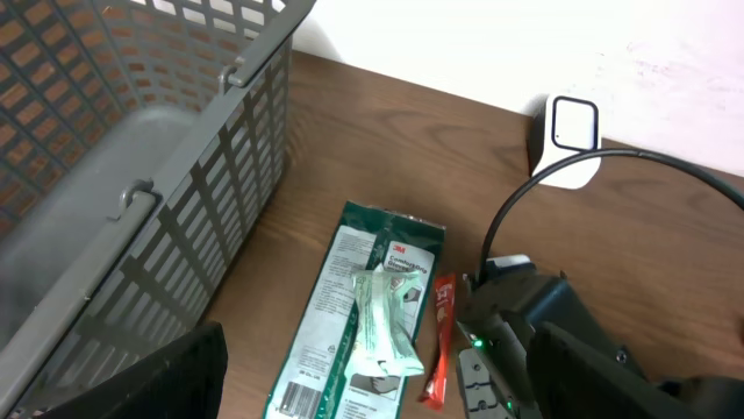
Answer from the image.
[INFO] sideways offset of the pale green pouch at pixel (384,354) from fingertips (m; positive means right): 0.01
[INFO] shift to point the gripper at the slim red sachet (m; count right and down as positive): (0.06, 0.28)
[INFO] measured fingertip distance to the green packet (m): 0.40
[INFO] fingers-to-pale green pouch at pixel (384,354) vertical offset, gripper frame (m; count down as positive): 0.23
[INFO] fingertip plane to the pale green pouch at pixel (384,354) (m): 0.21
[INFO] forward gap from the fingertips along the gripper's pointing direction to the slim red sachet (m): 0.20
